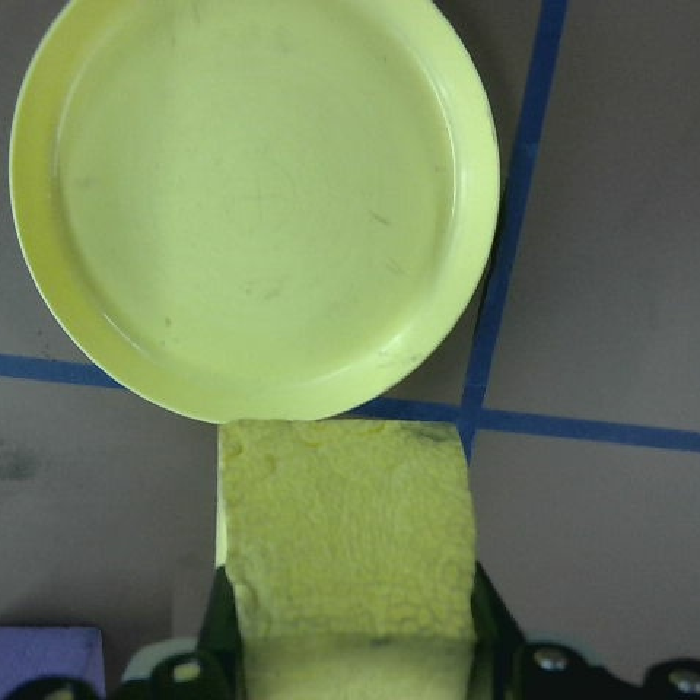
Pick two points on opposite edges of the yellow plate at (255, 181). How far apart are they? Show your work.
True size ≈ 18.4 cm
Edges: (13, 211), (495, 211)
Size in pixels = 495 − 13 = 482 px
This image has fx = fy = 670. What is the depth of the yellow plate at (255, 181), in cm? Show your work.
Depth = focal length × true size ÷ size in pixels = 670 × 18.4 ÷ 482 = 25.6 cm
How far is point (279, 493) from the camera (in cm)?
14.9
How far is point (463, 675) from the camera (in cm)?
13.2
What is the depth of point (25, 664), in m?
0.307
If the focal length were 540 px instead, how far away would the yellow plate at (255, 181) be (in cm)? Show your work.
Depth = focal length × true size ÷ size in pixels = 540 × 18.4 ÷ 482 = 20.6 cm
